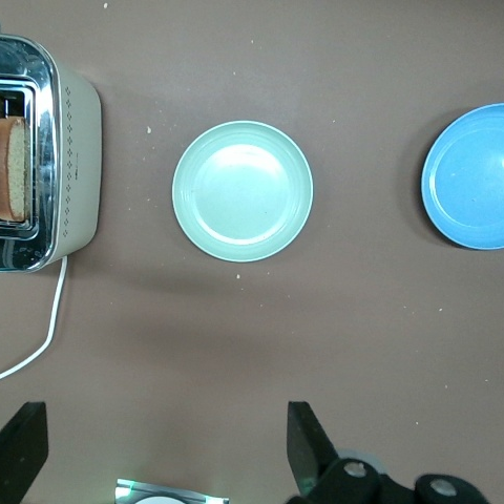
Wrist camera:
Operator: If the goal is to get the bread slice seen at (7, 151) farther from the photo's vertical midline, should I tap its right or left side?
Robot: right
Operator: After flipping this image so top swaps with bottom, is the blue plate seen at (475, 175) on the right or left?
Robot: right
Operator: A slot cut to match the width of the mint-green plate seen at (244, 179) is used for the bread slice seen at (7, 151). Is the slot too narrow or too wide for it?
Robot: too wide
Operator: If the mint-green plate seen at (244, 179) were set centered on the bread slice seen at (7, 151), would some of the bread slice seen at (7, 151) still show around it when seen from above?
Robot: no
